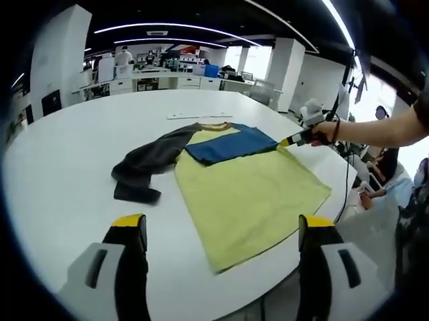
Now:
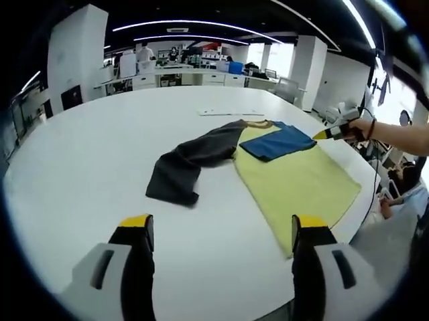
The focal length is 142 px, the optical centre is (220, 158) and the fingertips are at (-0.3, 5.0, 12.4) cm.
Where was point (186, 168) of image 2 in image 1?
[137, 173]
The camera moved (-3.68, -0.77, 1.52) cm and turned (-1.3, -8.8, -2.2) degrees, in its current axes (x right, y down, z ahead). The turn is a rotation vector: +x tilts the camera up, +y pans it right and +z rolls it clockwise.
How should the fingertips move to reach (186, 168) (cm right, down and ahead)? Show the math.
Same point in image 1: (137, 173)
Lens distortion: too large to triangulate
Estimated depth ≈ 27.4 cm
Right of the camera = (x - centre x) × depth / focal length = (186 - 220) × 27.4 / 142 = -6.6 cm
Down from the camera = (y - centre y) × depth / focal length = (168 - 158) × 27.4 / 142 = 1.9 cm
Offset = (right, down, depth) - fingertips = (-6.6, 1.9, 27.4) - (-0.3, 5.0, 12.4) = (-6.3, -3.1, 15.0) cm
Between the fingers? no
